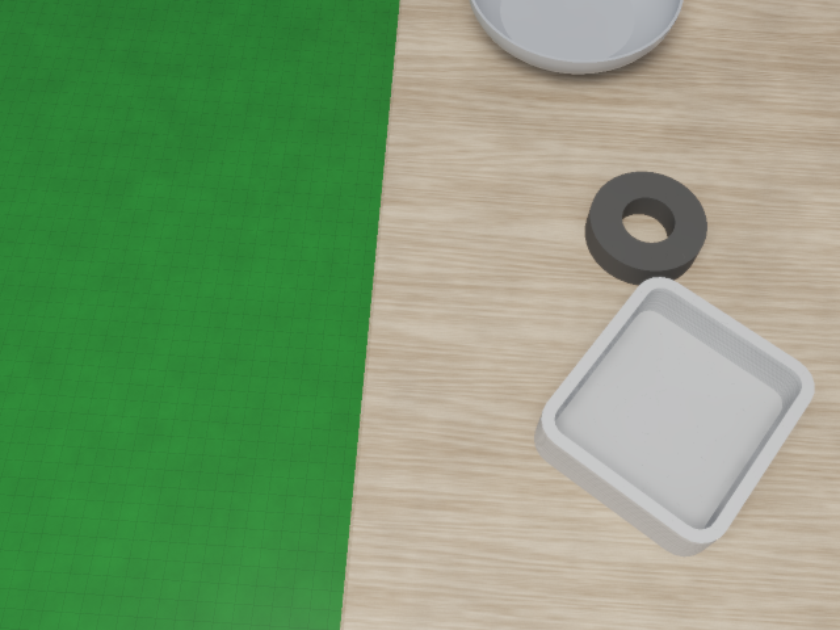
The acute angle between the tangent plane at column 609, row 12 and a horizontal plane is 0°.
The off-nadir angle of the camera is 26°.
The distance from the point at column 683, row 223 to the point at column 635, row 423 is 5.0 inches.
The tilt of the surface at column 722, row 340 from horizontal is 90°.
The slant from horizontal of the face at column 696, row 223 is 0°.
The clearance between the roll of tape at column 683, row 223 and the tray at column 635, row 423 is 0.4 inches.
